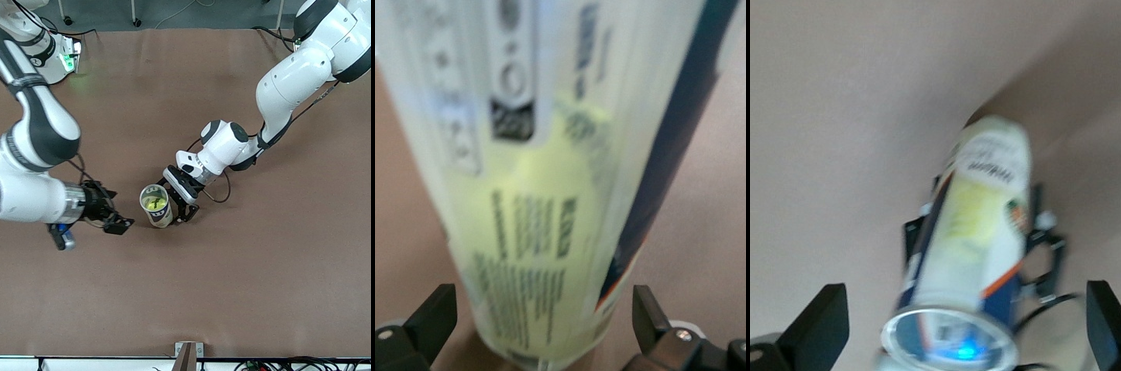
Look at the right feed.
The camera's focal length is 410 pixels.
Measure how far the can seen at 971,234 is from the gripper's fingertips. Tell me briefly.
approx 9.1 cm
